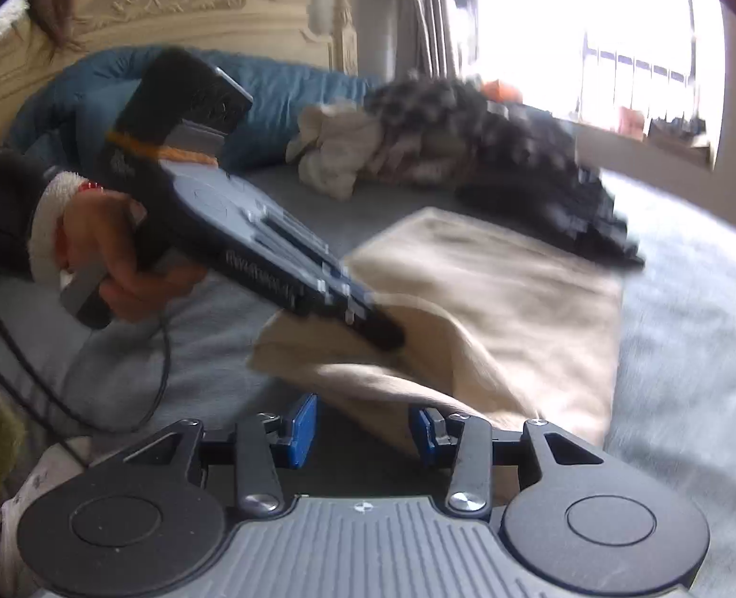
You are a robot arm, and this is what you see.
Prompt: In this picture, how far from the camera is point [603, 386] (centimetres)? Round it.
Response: around 20 cm

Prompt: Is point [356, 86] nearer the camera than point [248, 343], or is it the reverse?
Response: point [248, 343]

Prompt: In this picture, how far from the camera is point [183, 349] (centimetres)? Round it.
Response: around 29 cm

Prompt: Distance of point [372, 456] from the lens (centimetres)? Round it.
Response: around 20 cm

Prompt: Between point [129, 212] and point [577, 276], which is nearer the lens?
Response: point [129, 212]

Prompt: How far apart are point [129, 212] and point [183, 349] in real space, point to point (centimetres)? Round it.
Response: around 16 cm

